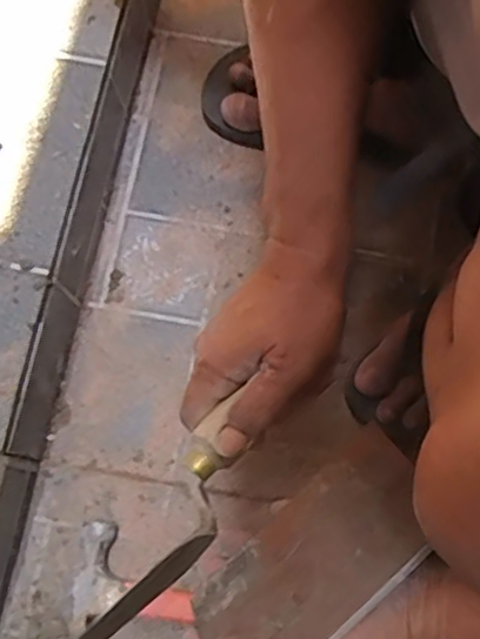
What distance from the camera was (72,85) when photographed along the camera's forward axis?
0.641 m

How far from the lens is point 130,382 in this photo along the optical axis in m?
0.644

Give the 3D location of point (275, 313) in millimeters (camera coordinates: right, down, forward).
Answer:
(22, -1, 390)

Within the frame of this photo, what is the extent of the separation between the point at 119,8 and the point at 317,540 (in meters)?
0.508

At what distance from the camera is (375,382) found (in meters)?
0.599

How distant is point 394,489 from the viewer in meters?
0.425

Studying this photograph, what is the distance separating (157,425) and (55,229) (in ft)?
0.631

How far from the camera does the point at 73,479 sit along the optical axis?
0.622 meters

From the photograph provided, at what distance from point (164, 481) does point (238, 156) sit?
1.064 feet

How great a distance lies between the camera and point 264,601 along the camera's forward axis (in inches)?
17.33

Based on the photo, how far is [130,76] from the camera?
0.700 m

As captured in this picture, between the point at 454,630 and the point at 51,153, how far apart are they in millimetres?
495

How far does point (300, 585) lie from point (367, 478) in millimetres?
84

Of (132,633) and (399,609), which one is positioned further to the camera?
(132,633)

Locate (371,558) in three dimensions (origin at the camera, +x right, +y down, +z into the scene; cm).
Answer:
(8.1, 14.7, 39.6)

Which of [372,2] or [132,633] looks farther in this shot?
[132,633]

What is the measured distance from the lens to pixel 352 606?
0.384m

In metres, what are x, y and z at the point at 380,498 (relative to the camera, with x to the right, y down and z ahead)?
(0.092, 0.118, 0.428)

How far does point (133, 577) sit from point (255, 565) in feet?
0.540

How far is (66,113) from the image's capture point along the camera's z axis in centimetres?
63.3
